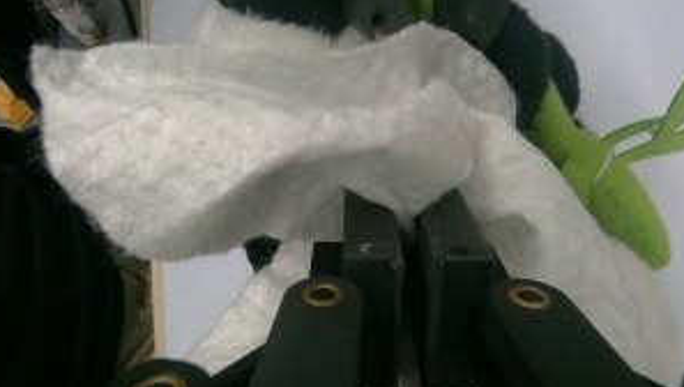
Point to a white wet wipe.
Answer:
[240, 148]

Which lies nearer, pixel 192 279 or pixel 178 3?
pixel 192 279

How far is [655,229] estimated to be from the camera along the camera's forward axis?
14.9 centimetres

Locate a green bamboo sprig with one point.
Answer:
[625, 171]

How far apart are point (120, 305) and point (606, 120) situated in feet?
1.075

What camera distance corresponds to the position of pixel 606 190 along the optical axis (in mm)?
147

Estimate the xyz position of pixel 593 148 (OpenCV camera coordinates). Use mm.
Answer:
(75, -13, 147)

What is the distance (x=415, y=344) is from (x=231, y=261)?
0.558 feet

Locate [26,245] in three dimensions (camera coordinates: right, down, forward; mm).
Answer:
(-199, 33, 317)

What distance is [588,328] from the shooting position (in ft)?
0.201

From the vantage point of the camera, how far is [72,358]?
323mm

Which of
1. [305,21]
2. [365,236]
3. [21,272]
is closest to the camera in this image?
[365,236]

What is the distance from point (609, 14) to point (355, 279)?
0.264m

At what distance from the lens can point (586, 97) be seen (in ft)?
0.822

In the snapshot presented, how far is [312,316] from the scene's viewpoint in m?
0.065

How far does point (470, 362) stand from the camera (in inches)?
3.06

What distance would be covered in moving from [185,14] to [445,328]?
28.9 cm

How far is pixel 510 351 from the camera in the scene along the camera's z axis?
6.1cm

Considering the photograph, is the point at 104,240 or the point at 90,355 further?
the point at 104,240
